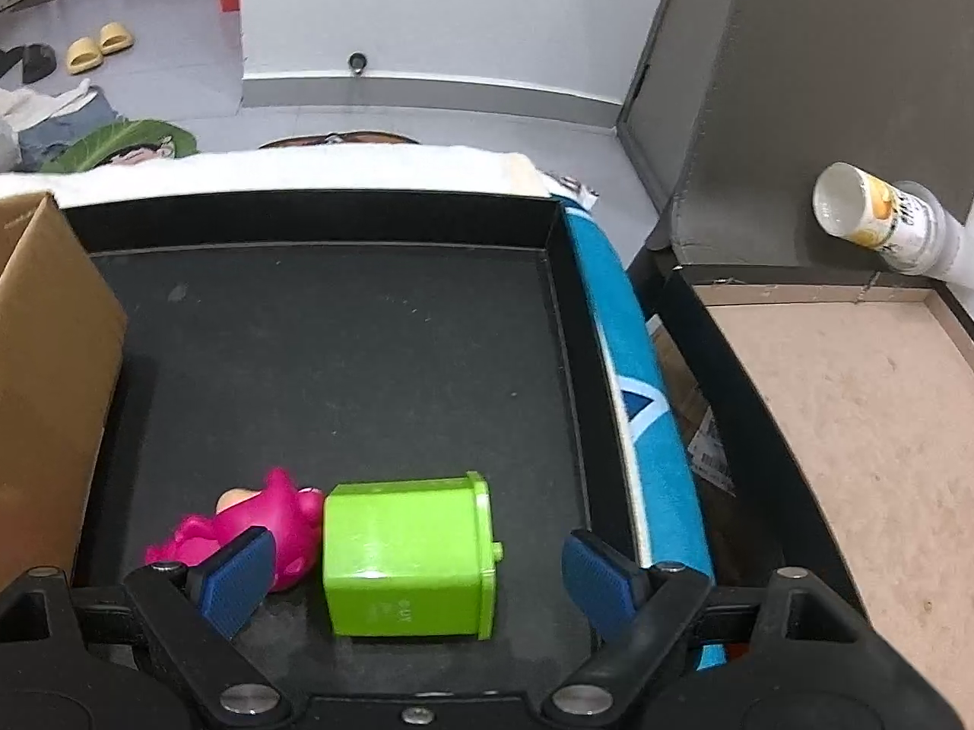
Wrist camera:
- What sign is the pink toy's horizontal offset from centre if rightward counts as positive, positive or negative?
- negative
- If this photo were rotated 90 degrees counterclockwise, would the pink toy end up nearer the bottom or top?
- bottom
